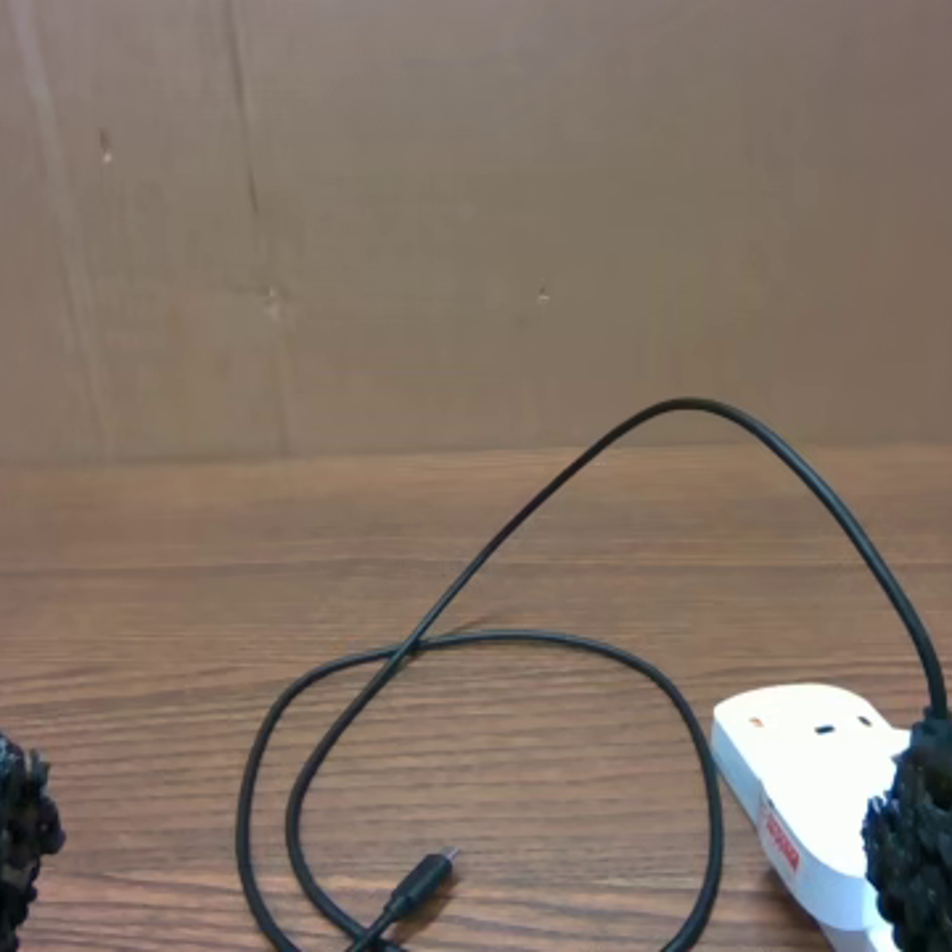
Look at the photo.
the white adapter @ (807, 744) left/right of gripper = Right
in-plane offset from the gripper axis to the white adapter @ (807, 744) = 4.8 in to the right, then 6.0 in down
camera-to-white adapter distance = 12.5 in
